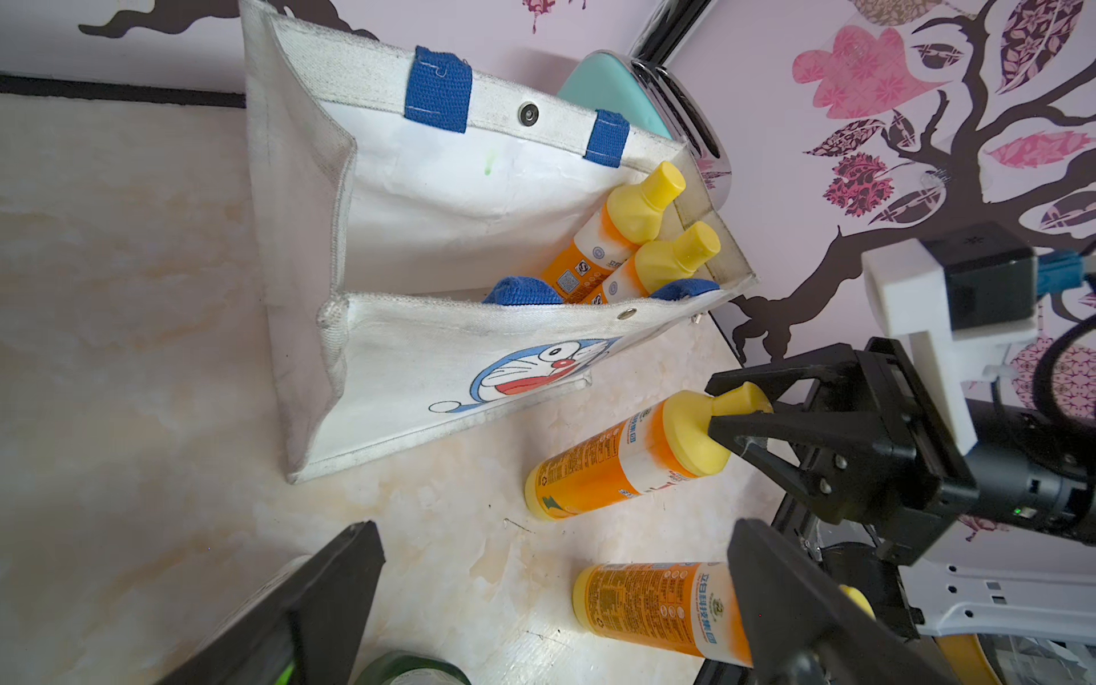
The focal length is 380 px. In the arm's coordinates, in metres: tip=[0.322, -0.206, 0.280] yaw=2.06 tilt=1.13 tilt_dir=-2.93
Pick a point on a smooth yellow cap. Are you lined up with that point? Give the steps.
Smooth yellow cap: pixel (664, 184)
Going straight down, the gripper lands at: (371, 580)
Gap right in the picture: about 0.120 m
Gap up in the picture: about 0.245 m
Picture right, in the arm's axes = (cos(yaw), sin(yaw)) = (cos(2.06), sin(2.06)) = (-0.470, 0.883)
Picture up, in the arm's axes = (-sin(yaw), cos(yaw)) = (-0.883, -0.470)
Move = gap right * picture right + gap up * picture up = 0.120 * (-0.470, 0.883) + 0.245 * (-0.883, -0.470) = (-0.273, -0.009) m
Goal = tip + move = (0.322, -0.206) + (-0.273, -0.009) = (0.049, -0.215) m
Length of the move = sqrt((-0.273)^2 + (-0.009)^2) = 0.273 m
Lined up (within 0.02 m)? 0.273 >= 0.02, so no
